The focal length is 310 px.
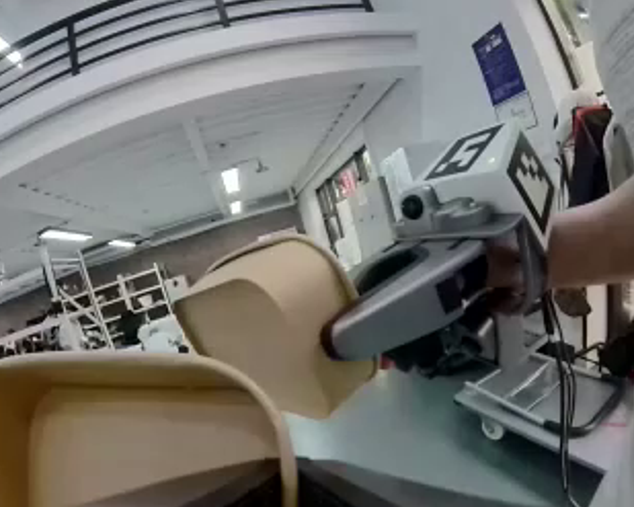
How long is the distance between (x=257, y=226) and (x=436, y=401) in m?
5.145

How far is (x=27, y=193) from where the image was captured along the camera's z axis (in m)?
2.469

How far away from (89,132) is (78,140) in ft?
0.326

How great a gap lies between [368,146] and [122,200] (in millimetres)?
3535

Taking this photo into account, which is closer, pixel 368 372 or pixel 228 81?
pixel 368 372

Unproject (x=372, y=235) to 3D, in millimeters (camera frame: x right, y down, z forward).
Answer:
(579, -198, 3273)

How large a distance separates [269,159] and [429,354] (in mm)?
4897

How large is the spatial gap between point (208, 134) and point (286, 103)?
906 millimetres

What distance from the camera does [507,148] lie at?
0.187m

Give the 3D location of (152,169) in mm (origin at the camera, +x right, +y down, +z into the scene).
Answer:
(-2015, -1118, 3574)

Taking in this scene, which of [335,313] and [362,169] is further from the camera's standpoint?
[362,169]

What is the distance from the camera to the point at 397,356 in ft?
0.716

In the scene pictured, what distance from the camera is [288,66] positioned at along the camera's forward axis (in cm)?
223.7

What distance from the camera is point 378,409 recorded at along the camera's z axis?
1.943 m

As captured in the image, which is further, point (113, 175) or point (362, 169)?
point (362, 169)

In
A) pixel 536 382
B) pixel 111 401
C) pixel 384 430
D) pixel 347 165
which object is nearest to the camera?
pixel 111 401

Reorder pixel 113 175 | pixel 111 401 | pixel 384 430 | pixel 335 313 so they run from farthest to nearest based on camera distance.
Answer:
pixel 113 175, pixel 384 430, pixel 335 313, pixel 111 401

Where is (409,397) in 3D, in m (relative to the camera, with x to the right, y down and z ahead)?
(0.663, 0.975, 1.967)

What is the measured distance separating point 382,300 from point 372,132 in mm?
3796

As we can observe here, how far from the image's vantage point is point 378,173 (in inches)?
147.62

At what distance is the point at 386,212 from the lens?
2.874 m

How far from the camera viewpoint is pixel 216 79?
6.917 ft

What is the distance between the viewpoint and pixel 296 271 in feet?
0.575
